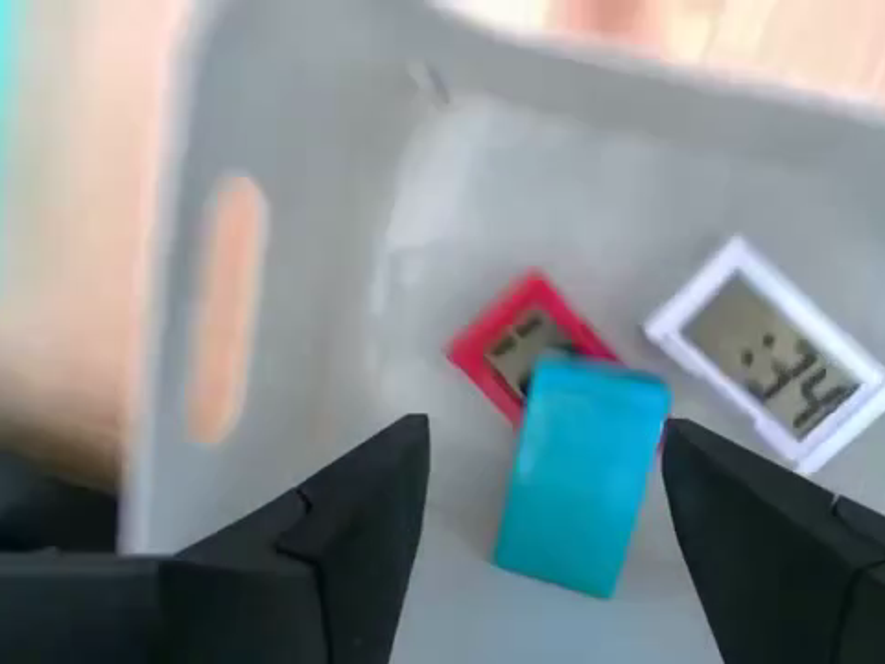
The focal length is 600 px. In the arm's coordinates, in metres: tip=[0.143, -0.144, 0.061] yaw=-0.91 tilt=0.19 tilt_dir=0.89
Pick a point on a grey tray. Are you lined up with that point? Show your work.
Grey tray: pixel (292, 220)
Where the gripper would land: (536, 386)
Error right in the picture ≈ -0.073 m
Error up in the picture ≈ 0.043 m
Picture right, in the arm's axes = (cos(yaw), sin(yaw)) = (cos(-0.91), sin(-0.91)) = (0.614, -0.790)
Picture up, in the arm's axes = (-sin(yaw), cos(yaw)) = (0.790, 0.614)
Move = error right × picture right + error up × picture up = -0.073 × (0.614, -0.790) + 0.043 × (0.790, 0.614) = (-0.011, 0.084) m
Goal = tip + move = (0.143, -0.144) + (-0.011, 0.084) = (0.132, -0.060) m
Length of the move = √((-0.011)² + 0.084²) = 0.085 m
Lined up (within 0.02 m)? 0.085 ≥ 0.02, so no
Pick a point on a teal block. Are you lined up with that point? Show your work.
Teal block: pixel (579, 474)
Where the gripper would land: (536, 386)
Error right in the picture ≈ 0.011 m
Error up in the picture ≈ -0.023 m
Picture right, in the arm's axes = (cos(yaw), sin(yaw)) = (cos(-0.91), sin(-0.91)) = (0.614, -0.790)
Picture up, in the arm's axes = (-sin(yaw), cos(yaw)) = (0.790, 0.614)
Move = error right × picture right + error up × picture up = 0.011 × (0.614, -0.790) + (-0.023) × (0.790, 0.614) = (-0.011, -0.023) m
Goal = tip + move = (0.143, -0.144) + (-0.011, -0.023) = (0.132, -0.167) m
Length of the move = √((-0.011)² + (-0.023)²) = 0.025 m
Lined up (within 0.02 m)? 0.025 ≥ 0.02, so no
